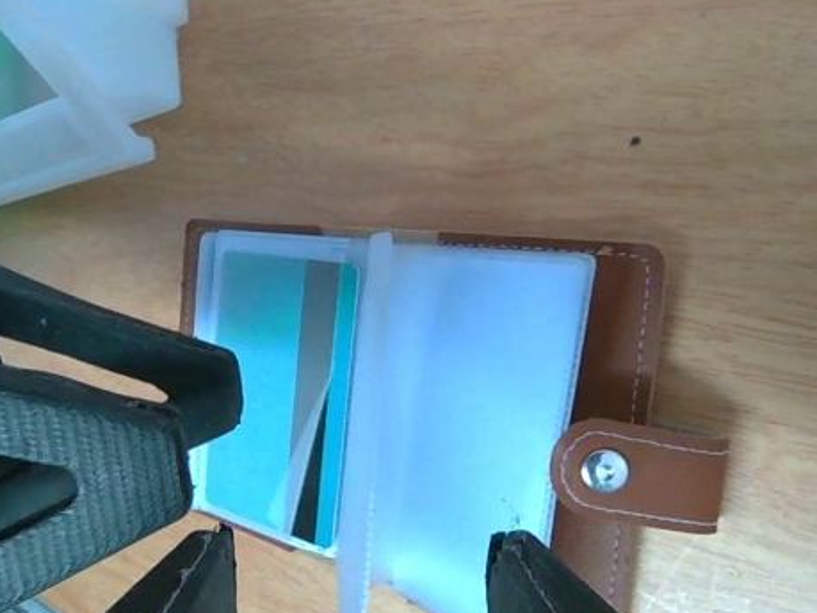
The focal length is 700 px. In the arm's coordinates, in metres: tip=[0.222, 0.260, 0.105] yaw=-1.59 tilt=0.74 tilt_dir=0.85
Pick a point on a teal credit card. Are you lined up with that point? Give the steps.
Teal credit card: pixel (287, 310)
Spot straight below the gripper: (549, 473)
Error right in the picture ≈ -0.087 m
Error up in the picture ≈ 0.035 m
Picture right, in the arm's axes = (cos(yaw), sin(yaw)) = (cos(-1.59), sin(-1.59)) = (-0.019, -1.000)
Picture up, in the arm's axes = (-sin(yaw), cos(yaw)) = (1.000, -0.019)
Move = error right * picture right + error up * picture up = -0.087 * (-0.019, -1.000) + 0.035 * (1.000, -0.019) = (0.037, 0.086) m
Goal = tip + move = (0.222, 0.260) + (0.037, 0.086) = (0.259, 0.346) m
Length of the move = sqrt(0.037^2 + 0.086^2) = 0.094 m
Lined up (within 0.02 m)? 0.094 >= 0.02, so no
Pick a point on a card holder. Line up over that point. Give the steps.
Card holder: pixel (671, 476)
Spot straight below the gripper: (549, 473)
Error right in the picture ≈ 0.024 m
Error up in the picture ≈ 0.000 m
Picture right, in the arm's axes = (cos(yaw), sin(yaw)) = (cos(-1.59), sin(-1.59)) = (-0.019, -1.000)
Picture up, in the arm's axes = (-sin(yaw), cos(yaw)) = (1.000, -0.019)
Move = error right * picture right + error up * picture up = 0.024 * (-0.019, -1.000) + 0.000 * (1.000, -0.019) = (0.000, -0.024) m
Goal = tip + move = (0.222, 0.260) + (0.000, -0.024) = (0.222, 0.236) m
Length of the move = sqrt(0.000^2 + (-0.024)^2) = 0.024 m
Lined up before moving (within 0.02 m)? 0.024 >= 0.02, so no
